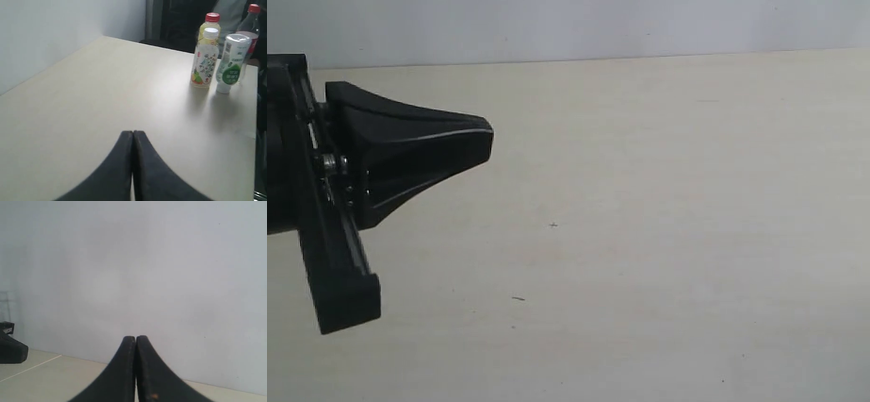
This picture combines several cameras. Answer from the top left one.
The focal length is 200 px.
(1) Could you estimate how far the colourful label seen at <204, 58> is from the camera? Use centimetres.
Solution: Roughly 59.8 cm
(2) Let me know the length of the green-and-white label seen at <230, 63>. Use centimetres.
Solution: Roughly 11.1 cm
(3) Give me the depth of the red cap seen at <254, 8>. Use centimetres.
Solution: Roughly 54.5 cm
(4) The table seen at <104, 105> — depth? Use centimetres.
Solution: Roughly 60.7 cm
